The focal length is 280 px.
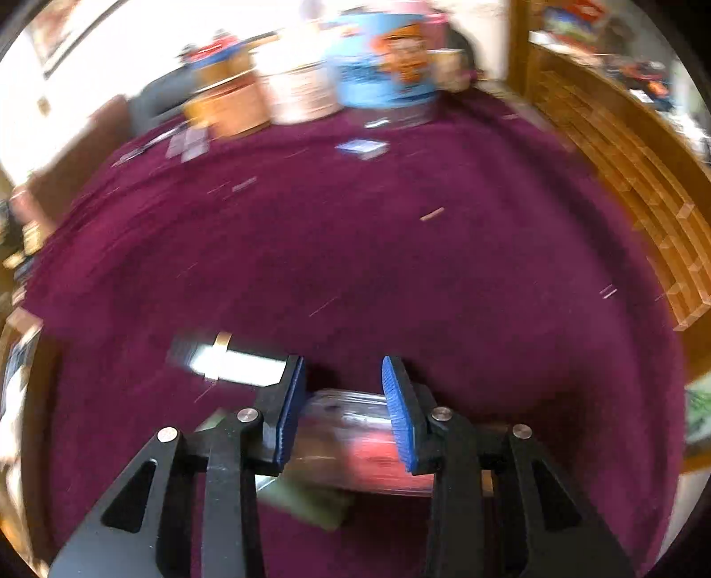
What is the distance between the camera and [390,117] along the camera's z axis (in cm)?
23.2

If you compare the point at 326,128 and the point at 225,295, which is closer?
the point at 225,295

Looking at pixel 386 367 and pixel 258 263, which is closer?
pixel 386 367

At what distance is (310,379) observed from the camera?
0.422 feet

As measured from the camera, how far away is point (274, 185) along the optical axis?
213 millimetres

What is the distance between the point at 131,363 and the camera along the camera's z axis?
13.9 cm

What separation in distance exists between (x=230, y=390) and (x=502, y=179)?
24.0 cm

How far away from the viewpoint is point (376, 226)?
0.576 ft

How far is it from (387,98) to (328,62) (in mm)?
83

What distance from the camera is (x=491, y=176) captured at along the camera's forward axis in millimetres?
190

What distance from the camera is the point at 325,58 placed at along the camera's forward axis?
0.21 m

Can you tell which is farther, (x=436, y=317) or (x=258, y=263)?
(x=258, y=263)

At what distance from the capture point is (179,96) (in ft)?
2.97

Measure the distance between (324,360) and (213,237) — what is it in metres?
0.13

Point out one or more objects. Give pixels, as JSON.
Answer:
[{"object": "clear packet", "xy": [355, 440]}]

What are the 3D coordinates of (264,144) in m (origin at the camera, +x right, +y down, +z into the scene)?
(-0.097, -0.156, 0.256)

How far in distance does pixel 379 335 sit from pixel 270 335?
59 millimetres

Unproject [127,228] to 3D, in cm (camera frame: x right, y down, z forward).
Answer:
(-25.1, -6.9, 22.2)
